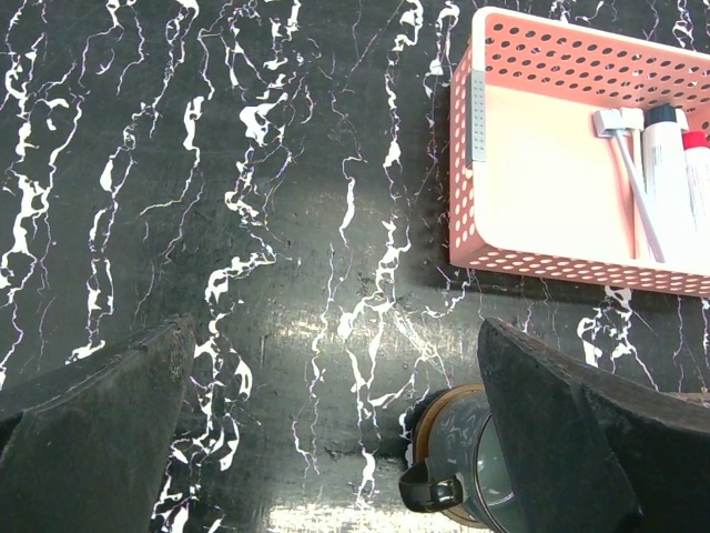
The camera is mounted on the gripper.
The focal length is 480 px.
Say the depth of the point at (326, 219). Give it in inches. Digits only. 16.0
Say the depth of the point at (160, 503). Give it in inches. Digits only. 12.8
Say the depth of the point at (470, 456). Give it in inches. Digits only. 10.4
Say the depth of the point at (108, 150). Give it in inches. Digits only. 15.1
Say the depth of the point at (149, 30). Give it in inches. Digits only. 16.6
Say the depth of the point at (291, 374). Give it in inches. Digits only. 14.4
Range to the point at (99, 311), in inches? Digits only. 13.8
